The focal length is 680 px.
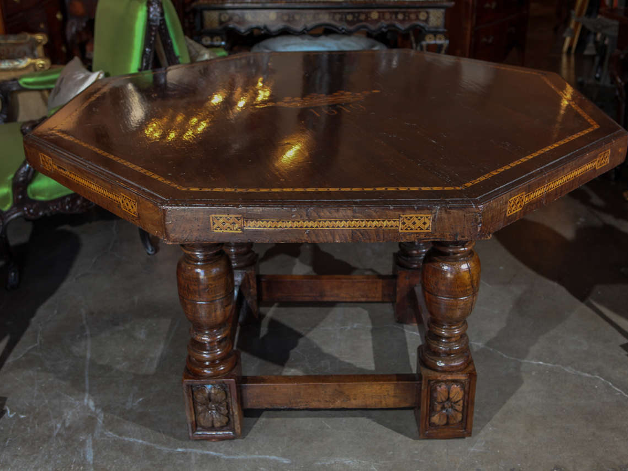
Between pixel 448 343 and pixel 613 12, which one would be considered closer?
pixel 448 343

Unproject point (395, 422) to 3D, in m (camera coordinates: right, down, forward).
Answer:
(0.24, 0.56, 2.01)

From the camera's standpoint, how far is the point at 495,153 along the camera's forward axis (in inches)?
63.9

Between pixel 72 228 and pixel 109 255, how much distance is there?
423mm

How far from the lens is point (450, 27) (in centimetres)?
525

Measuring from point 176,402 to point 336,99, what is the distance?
1.08 meters

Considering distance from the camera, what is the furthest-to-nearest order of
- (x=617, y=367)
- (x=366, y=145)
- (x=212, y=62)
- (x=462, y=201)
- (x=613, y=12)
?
(x=613, y=12)
(x=212, y=62)
(x=617, y=367)
(x=366, y=145)
(x=462, y=201)

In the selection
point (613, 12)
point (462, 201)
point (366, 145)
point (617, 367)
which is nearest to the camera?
point (462, 201)

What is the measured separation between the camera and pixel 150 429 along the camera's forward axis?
6.60ft

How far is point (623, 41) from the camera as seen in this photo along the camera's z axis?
356 cm

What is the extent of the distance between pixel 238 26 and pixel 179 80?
86.1 inches

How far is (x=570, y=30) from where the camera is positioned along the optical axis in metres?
7.46

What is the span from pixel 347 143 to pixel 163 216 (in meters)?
0.54

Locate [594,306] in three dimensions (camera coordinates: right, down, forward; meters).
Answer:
(1.08, 0.28, 2.60)

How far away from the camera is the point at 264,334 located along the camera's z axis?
8.16 ft

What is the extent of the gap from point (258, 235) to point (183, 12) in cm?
399

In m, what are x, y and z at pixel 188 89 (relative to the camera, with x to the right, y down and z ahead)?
(-0.41, -0.48, 2.24)

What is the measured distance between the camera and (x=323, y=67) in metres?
2.58

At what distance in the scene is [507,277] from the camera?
2.83 meters

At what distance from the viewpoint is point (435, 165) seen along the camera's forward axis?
1.57 meters

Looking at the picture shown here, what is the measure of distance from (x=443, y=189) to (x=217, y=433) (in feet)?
3.30

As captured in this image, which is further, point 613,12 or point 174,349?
point 613,12

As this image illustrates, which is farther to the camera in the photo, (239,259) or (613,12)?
(613,12)
